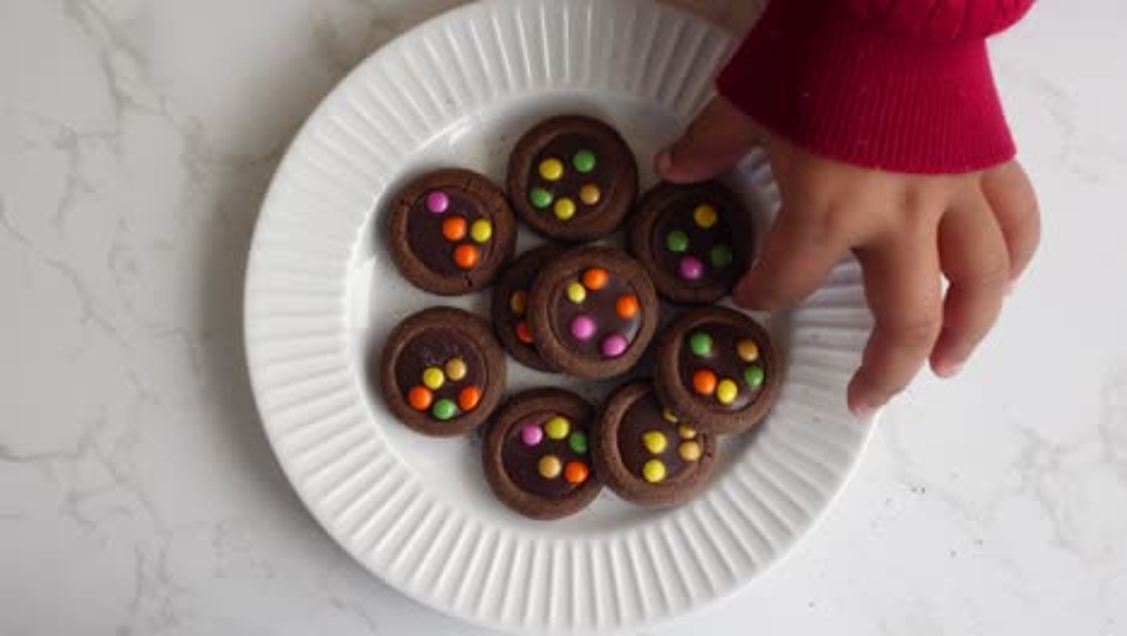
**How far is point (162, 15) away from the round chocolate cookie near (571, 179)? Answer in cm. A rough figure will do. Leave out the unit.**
15

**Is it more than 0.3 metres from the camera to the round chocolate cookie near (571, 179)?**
Yes.

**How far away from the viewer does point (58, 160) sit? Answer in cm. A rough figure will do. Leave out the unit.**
56

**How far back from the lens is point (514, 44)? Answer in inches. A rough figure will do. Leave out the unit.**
21

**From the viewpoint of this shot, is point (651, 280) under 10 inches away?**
No.

